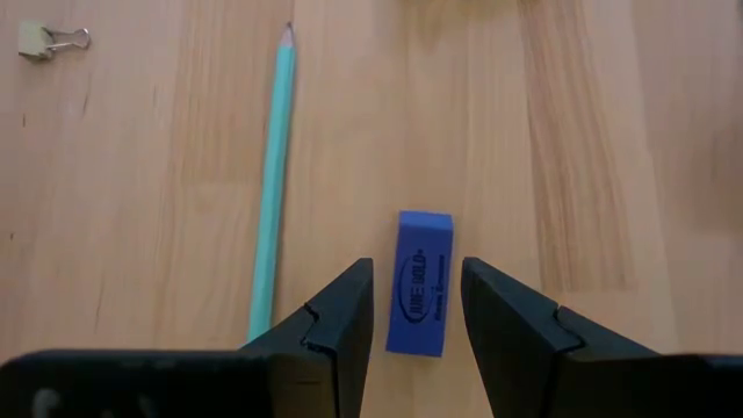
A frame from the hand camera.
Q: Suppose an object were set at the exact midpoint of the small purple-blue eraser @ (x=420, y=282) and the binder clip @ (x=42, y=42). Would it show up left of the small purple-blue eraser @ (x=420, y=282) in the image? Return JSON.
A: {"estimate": "yes"}
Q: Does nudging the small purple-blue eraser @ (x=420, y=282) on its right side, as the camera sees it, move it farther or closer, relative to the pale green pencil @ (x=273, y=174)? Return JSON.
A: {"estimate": "closer"}
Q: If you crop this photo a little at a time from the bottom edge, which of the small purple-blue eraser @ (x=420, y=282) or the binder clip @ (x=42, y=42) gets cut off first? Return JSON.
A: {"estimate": "the small purple-blue eraser"}
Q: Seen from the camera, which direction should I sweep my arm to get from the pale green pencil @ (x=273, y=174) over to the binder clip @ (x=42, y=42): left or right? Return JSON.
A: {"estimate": "left"}
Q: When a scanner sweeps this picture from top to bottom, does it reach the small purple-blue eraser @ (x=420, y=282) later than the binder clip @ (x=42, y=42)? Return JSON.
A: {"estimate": "yes"}
